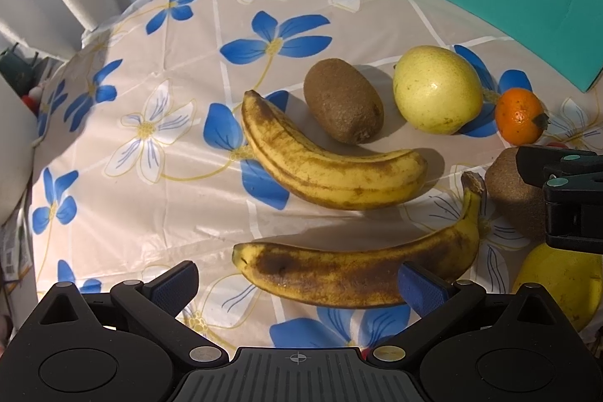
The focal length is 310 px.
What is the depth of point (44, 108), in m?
0.345
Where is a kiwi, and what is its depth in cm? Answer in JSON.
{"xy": [341, 98], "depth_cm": 19.5}
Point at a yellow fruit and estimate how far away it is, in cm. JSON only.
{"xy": [438, 94], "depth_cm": 17.2}
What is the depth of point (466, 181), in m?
0.189
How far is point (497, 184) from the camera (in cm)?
16.6
